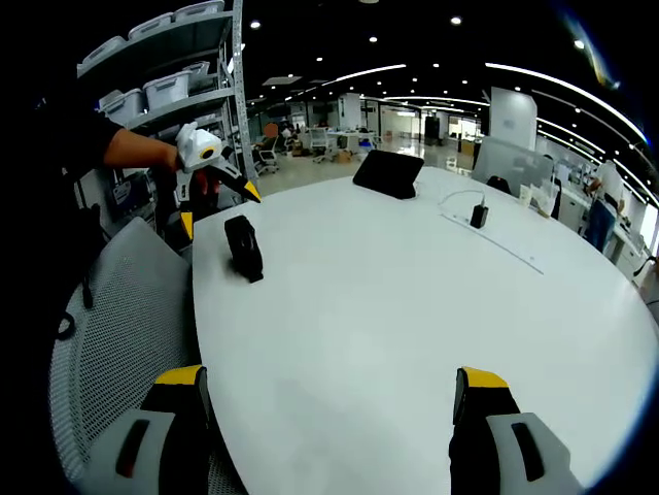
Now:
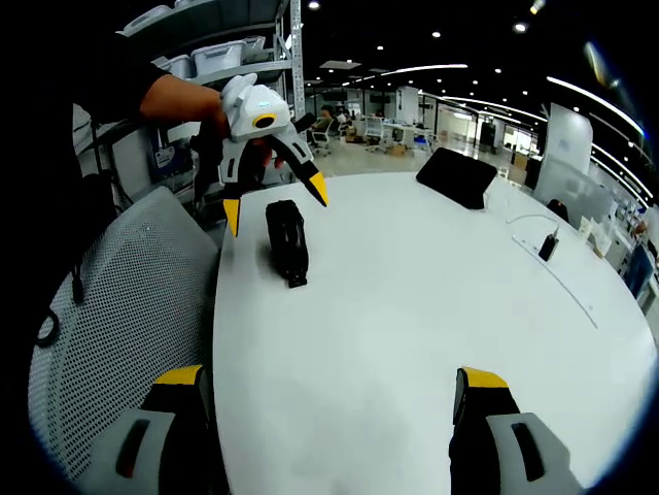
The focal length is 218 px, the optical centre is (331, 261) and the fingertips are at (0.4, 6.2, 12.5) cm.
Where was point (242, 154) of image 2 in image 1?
[190, 181]
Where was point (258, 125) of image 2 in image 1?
[204, 156]
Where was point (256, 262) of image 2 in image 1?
[222, 270]
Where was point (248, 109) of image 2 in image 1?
[197, 145]
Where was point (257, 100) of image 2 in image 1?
[202, 138]
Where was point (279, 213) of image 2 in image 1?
[235, 227]
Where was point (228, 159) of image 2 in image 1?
[181, 185]
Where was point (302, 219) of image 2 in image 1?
[253, 228]
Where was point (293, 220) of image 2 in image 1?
[246, 230]
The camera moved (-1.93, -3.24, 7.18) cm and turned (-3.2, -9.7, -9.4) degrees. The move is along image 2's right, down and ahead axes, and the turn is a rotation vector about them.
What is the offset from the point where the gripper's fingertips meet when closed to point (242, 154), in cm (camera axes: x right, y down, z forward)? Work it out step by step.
Match in image 1: (190, 181)
Lens distortion: too large to triangulate
Depth ~ 24.3 cm
Right of the camera ~ -11.6 cm
Down from the camera ~ -14.1 cm
Offset = (right, down, depth) - fingertips = (-11.6, -14.1, 24.3) - (0.4, 6.2, 12.5) = (-12.0, -20.3, 11.8) cm
Between the fingers? no
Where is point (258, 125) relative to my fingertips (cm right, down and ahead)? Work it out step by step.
Match in image 1: (204, 156)
Lens distortion: too large to triangulate
Depth ~ 21.0 cm
Right of the camera ~ -8.5 cm
Down from the camera ~ -16.1 cm
Offset = (right, down, depth) - fingertips = (-8.5, -16.1, 21.0) - (0.4, 6.2, 12.5) = (-8.9, -22.3, 8.5) cm
Between the fingers? no
